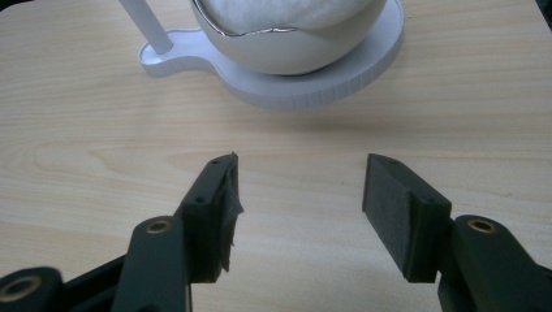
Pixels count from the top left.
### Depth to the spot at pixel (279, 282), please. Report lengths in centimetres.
15.4 cm

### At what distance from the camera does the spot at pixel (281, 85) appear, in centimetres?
21.7 cm

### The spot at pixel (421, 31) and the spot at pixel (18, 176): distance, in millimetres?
377 mm

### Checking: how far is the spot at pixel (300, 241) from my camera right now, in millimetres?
164 mm

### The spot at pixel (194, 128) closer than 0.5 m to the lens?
Yes

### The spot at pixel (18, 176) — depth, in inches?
10.1 in

